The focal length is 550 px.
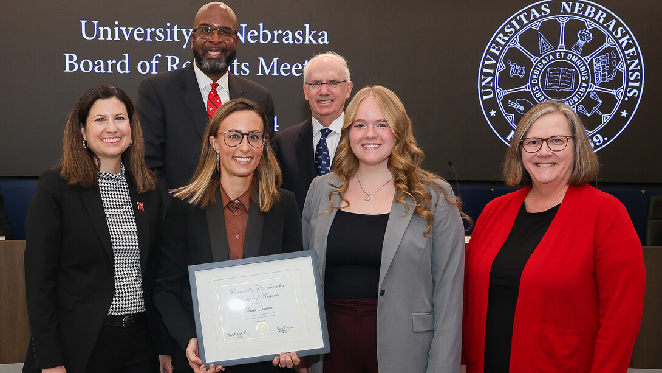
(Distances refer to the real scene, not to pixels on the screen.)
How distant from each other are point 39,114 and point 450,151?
163 inches

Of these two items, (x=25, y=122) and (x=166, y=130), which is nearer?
(x=166, y=130)

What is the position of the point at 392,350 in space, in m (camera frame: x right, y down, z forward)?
(0.24, 0.62, 2.08)

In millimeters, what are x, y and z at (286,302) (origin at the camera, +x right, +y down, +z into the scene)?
(-171, 445, 2090)

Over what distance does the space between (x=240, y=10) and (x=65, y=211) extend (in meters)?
3.68

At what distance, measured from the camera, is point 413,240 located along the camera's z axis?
7.01 feet

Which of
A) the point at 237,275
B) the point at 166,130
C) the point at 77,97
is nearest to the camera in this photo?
the point at 237,275

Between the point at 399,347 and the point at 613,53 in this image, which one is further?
the point at 613,53

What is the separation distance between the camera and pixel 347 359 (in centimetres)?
215

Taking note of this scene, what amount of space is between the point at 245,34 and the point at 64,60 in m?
1.78

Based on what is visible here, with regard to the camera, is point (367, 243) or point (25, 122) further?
point (25, 122)

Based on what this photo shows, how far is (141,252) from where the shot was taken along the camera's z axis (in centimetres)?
231

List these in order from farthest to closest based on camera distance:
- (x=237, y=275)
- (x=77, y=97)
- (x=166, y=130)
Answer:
(x=77, y=97) → (x=166, y=130) → (x=237, y=275)

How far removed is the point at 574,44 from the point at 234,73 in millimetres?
3459

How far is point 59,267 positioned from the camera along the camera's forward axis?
218cm

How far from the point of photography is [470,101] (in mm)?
5645

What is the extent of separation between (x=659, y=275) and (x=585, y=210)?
2.58 m

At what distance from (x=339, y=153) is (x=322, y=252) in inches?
19.2

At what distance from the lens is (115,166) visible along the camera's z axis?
2.38 m

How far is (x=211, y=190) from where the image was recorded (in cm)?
225

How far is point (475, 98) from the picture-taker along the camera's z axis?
5645 mm

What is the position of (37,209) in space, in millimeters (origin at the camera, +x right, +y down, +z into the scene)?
(-1140, 87, 2117)

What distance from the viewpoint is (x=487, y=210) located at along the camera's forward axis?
8.57ft
